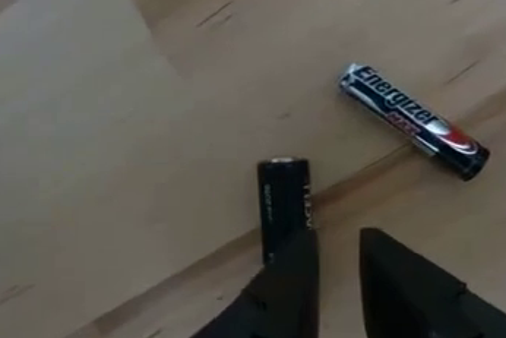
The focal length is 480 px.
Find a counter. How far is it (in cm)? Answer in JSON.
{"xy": [38, 122], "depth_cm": 14.0}
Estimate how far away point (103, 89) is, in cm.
13.7
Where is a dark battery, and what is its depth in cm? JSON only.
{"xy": [285, 196], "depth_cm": 12.7}
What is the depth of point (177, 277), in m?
0.140
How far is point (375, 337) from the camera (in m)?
0.091
